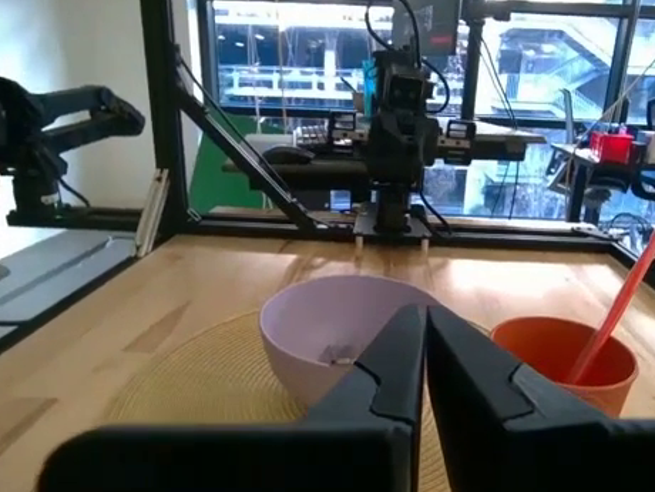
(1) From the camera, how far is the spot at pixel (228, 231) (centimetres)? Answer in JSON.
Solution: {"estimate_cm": 77.9}
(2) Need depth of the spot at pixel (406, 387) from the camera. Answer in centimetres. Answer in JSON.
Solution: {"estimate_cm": 6.6}
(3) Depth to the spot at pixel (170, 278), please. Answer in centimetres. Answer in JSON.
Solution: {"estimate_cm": 61.4}
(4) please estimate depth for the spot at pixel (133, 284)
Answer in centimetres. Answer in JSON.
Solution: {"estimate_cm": 59.5}
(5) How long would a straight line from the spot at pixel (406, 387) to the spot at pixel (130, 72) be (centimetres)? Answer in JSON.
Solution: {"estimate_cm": 343.0}
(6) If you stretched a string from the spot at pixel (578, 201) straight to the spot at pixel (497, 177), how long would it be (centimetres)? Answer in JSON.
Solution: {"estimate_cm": 86.5}
